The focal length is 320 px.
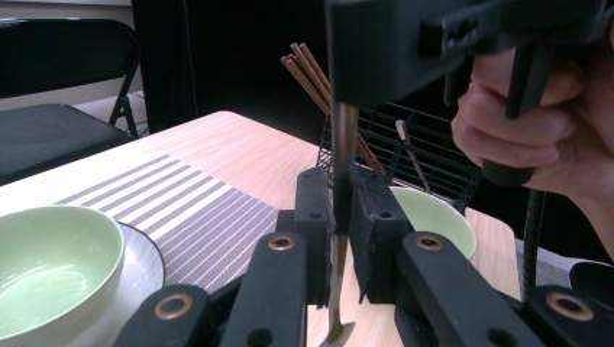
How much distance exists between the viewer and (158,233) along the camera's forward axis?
0.362 metres

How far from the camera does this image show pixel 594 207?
180mm

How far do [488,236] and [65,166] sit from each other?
62.2cm

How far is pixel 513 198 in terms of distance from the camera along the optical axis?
1223 mm

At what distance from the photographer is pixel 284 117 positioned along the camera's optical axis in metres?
1.381

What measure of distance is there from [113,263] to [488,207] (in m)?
1.369

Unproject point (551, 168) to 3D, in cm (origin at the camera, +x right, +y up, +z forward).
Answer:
(12.9, 0.3, 16.4)

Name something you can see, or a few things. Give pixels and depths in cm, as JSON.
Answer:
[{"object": "striped mat", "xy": [196, 217], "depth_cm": 39.4}]

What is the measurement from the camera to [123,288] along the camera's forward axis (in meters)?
0.289

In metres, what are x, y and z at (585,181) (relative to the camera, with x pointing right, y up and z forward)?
(0.150, -0.004, 0.167)

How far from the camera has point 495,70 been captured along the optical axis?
13.1 centimetres

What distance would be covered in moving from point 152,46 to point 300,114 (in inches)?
27.24

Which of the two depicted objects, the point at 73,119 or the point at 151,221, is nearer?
the point at 151,221

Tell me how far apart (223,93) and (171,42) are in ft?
0.984

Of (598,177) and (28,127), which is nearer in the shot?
(598,177)

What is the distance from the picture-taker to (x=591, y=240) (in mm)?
1239

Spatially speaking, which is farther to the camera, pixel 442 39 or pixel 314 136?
pixel 314 136

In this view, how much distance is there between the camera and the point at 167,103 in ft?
4.960
